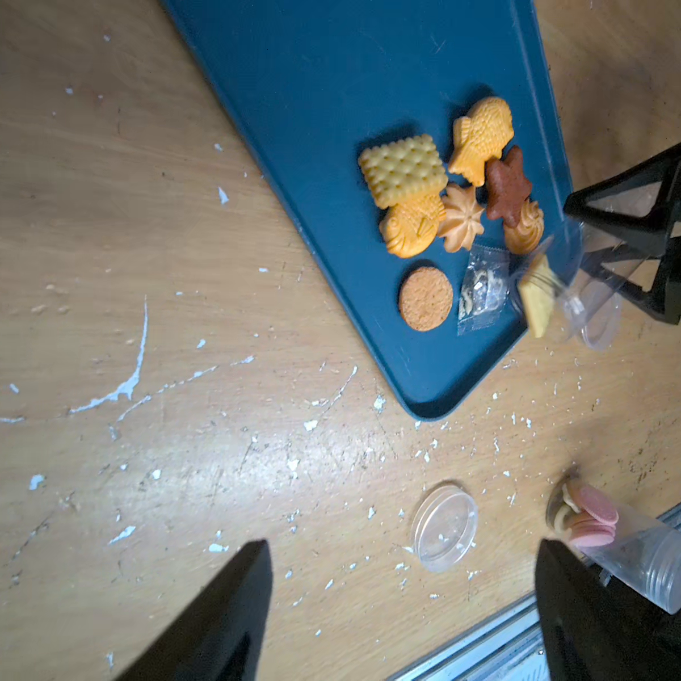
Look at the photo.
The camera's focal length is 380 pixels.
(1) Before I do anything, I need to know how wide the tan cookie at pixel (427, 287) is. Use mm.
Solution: I'd put it at 42 mm.
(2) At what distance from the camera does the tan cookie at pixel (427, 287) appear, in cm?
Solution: About 26.1 cm from the camera.
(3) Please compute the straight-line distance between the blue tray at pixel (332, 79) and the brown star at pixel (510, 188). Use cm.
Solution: Approximately 13.6 cm.
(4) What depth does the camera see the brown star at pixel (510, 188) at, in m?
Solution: Approximately 0.273 m.
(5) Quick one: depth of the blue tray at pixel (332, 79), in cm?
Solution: That's 20.8 cm.
